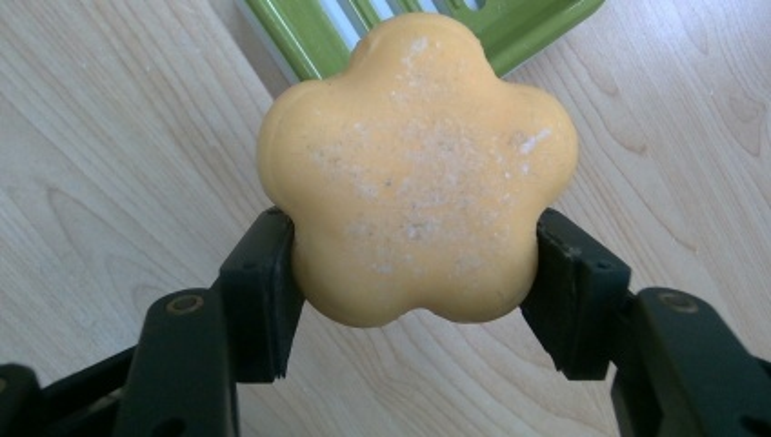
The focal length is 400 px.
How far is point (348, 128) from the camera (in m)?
0.068
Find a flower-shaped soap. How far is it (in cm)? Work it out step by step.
Position in the image: (419, 152)
Edge pixels: (295, 275), (546, 95)
Span in the image = √((546 − 295)² + (275 − 95)²) = 309 px
Physical span ≈ 5.9 cm
Distance from the camera = focal length × physical span / span in the image = 400 × 5.9 / 309 = 7.6 cm
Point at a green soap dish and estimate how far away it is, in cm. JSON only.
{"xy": [310, 31], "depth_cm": 12.9}
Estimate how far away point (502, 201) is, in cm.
7.2
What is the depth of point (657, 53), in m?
0.194
